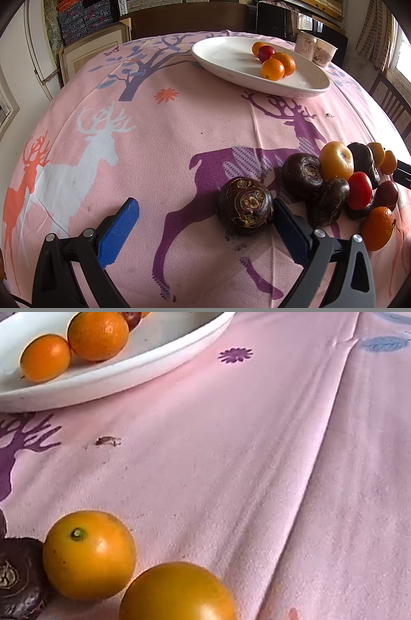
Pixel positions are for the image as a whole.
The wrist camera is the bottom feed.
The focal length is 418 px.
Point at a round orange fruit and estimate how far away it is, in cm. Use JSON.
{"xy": [178, 617], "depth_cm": 11.2}
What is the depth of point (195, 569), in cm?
12.4
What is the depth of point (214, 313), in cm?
31.8
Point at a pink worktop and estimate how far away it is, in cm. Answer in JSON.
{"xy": [397, 486], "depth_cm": 16.9}
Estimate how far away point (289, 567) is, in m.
0.16
